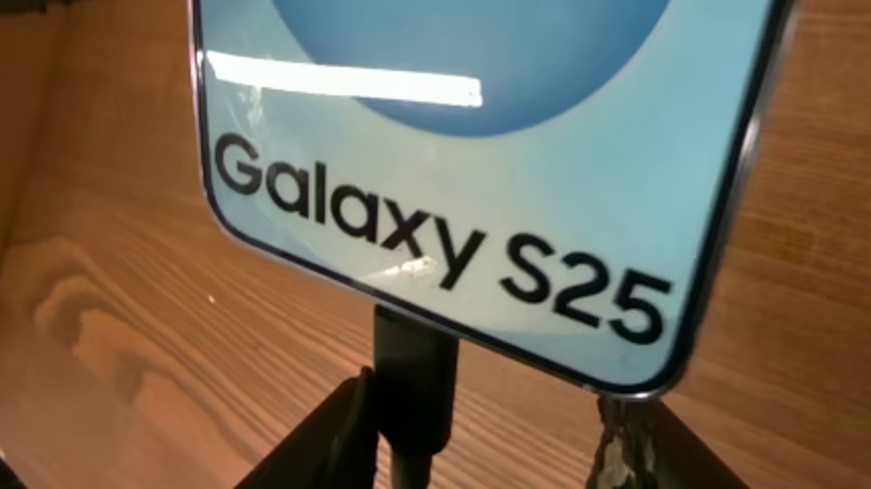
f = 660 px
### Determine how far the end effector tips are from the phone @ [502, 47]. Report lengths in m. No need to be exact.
0.05 meters

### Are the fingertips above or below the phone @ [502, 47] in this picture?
below

